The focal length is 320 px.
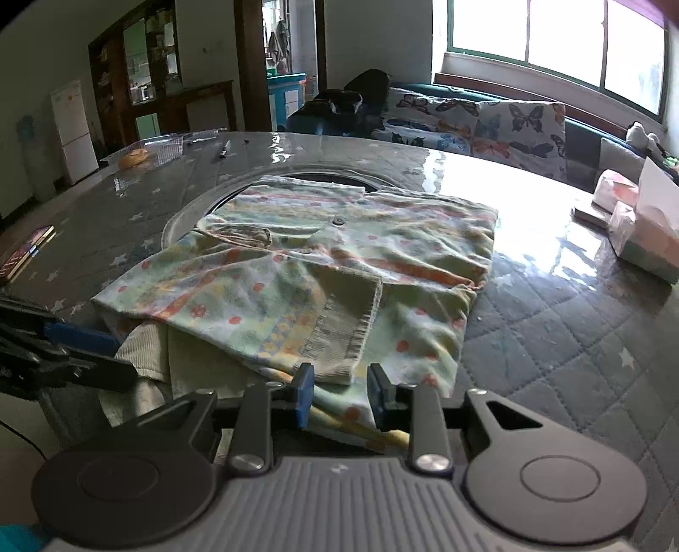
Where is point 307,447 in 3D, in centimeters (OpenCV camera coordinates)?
(-1.8, 8.6, 16.3)

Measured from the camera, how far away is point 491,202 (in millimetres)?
393

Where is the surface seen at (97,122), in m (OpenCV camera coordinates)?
(-3.810, -2.715, 3.264)

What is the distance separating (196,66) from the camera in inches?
90.40

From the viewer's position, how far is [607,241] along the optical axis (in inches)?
13.00

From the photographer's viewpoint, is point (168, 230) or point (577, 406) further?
point (168, 230)

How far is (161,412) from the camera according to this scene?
7.3 cm

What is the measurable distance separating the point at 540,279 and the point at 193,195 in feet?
1.563

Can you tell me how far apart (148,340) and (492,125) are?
6.446ft

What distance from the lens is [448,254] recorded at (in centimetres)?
28.0

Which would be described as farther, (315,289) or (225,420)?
(315,289)

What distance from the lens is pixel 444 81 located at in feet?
5.984

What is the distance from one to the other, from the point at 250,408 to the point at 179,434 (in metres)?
0.022

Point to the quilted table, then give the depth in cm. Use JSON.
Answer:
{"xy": [573, 340], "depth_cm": 20.7}

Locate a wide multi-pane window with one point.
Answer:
(556, 43)

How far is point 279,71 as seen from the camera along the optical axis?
344.1cm

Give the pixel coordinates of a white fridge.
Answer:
[74,132]

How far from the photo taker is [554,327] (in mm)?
219

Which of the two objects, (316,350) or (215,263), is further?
(215,263)

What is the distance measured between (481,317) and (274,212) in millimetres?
267
